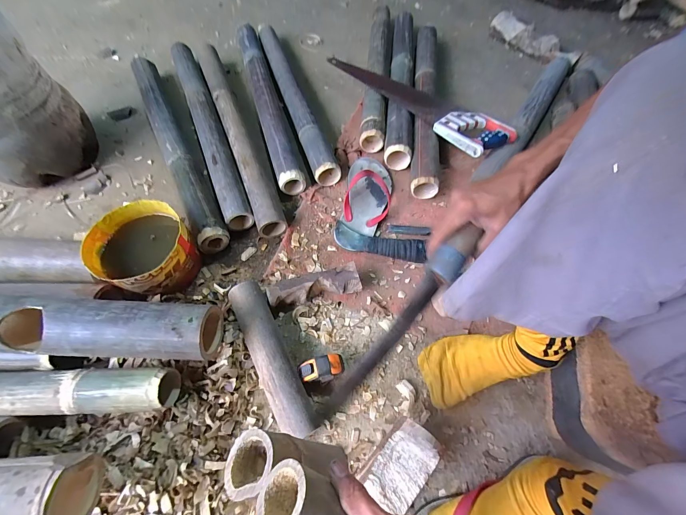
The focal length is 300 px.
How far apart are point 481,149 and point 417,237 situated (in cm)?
21.9

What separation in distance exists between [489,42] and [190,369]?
44.47 inches

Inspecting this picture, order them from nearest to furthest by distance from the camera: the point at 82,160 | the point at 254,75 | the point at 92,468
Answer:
1. the point at 92,468
2. the point at 82,160
3. the point at 254,75

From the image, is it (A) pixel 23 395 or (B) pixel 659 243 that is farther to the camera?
(A) pixel 23 395

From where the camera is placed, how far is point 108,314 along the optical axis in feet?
1.281

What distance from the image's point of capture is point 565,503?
30.7 centimetres

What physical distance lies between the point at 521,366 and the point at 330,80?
2.692ft

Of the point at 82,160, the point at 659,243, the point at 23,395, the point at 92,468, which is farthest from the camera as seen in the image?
the point at 82,160

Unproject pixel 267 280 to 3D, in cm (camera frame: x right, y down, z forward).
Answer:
(-14.1, 4.4, 56.0)

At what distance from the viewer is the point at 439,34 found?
2.849ft

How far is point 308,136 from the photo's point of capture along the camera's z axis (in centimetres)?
65.6

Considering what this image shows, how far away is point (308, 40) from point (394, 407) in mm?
1027

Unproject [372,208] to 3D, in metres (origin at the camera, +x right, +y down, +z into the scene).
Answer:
(0.061, -0.101, 0.621)

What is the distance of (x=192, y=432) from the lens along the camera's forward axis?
16.72 inches

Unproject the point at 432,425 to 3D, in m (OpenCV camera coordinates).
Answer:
(0.137, 0.255, 0.456)

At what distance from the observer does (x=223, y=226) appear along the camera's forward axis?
55.9 cm

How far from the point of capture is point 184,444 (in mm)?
418

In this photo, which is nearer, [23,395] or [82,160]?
[23,395]

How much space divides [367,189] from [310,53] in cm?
57.1

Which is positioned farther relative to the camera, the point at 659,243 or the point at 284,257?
the point at 284,257

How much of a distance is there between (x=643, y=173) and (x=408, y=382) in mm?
403

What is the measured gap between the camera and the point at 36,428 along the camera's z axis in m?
0.419

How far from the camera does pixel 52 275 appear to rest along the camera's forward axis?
1.617 ft
